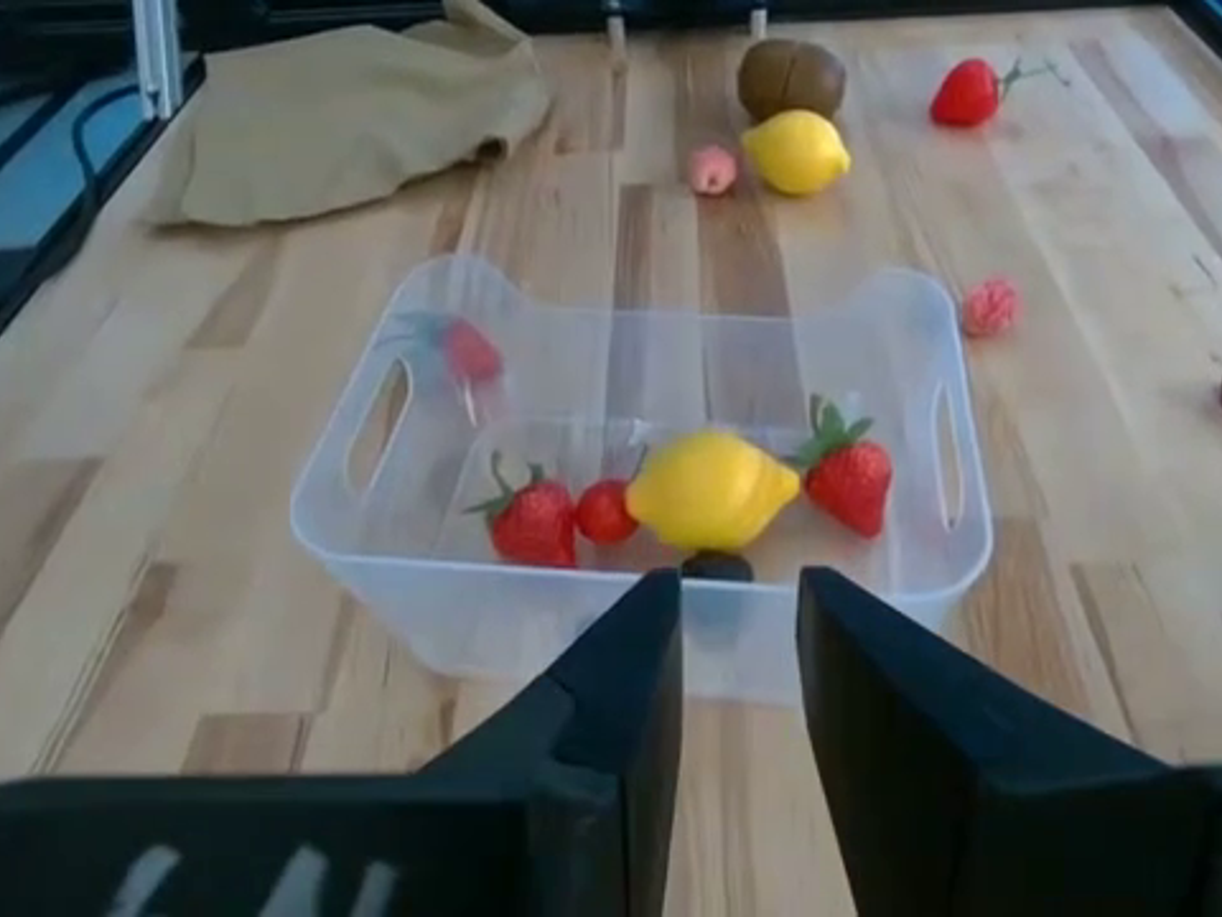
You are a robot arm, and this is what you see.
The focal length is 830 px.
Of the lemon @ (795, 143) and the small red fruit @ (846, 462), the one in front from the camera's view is the small red fruit.
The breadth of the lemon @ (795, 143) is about 5 cm.
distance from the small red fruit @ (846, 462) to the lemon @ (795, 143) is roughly 23 cm
